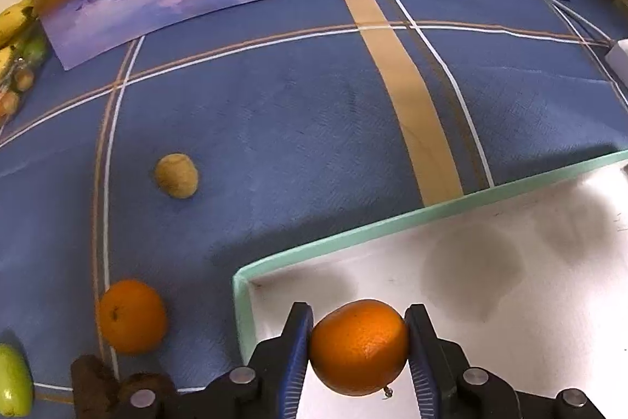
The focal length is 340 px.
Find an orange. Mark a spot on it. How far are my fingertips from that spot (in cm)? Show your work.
Where the fingertips would meet: pixel (353, 309), depth ≈ 13.1 cm
Orange: pixel (359, 348), depth ≈ 9.3 cm
Ahead = object depth − fingertip depth = 9.3 − 13.1 = -3.8 cm
Right of the fingertips ≈ 0.2 cm
Down from the fingertips ≈ 0.2 cm
Distance = √(ahead² + right² + down²) = √((-3.8)² + 0.2² + 0.2²) = 3.8 cm
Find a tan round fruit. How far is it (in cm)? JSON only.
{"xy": [176, 177], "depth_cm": 16.1}
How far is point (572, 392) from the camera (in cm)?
6.2
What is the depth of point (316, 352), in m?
0.097
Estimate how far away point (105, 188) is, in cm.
17.5
